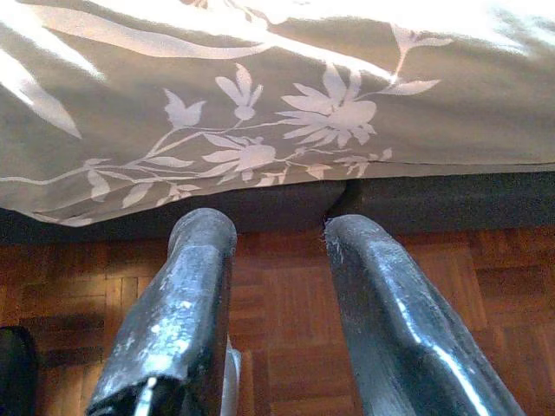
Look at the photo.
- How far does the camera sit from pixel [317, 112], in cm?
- 24.6 centimeters
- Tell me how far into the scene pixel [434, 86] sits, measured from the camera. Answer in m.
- 0.231 meters
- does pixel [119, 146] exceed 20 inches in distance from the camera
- no
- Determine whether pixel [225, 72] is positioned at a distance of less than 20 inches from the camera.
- yes
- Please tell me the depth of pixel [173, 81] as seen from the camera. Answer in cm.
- 21.2 centimeters
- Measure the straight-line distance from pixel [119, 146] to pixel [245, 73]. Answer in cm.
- 10.8 centimeters
